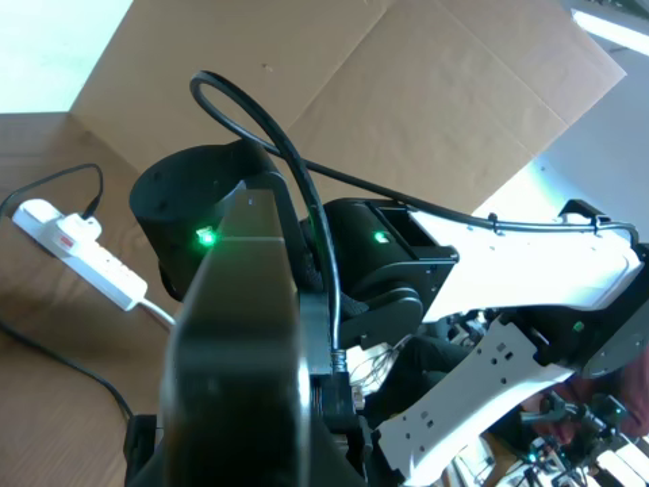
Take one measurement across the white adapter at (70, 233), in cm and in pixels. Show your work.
Actual span ≈ 20.7 cm
Edges: (27, 200), (145, 292)
Span in pixels = √((145 − 27)² + (292 − 200)²) = 150 px
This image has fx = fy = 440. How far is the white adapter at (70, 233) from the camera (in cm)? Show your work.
Distance = focal length × actual span ÷ span in pixels = 440 × 20.7 ÷ 150 = 60.7 cm
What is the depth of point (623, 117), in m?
3.202
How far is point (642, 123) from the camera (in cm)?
318.8
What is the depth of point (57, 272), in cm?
58.6
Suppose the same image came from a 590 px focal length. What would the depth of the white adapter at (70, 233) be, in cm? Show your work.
Distance = focal length × actual span ÷ span in pixels = 590 × 20.7 ÷ 150 = 81.4 cm
